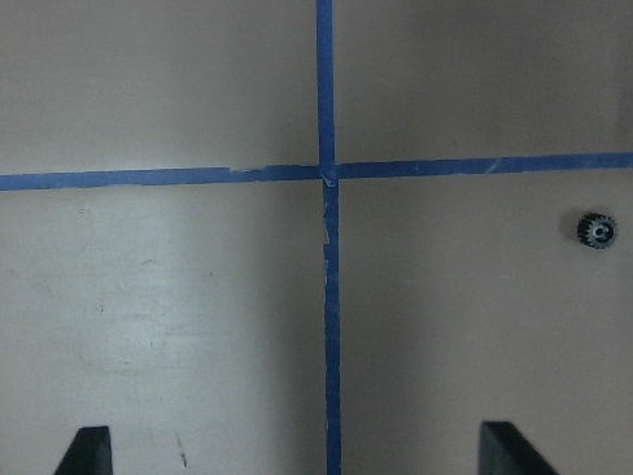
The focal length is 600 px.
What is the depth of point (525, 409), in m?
0.407
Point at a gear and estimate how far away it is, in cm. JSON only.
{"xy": [597, 227], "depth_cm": 38.2}
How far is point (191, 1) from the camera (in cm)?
36.9
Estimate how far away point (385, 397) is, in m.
0.407
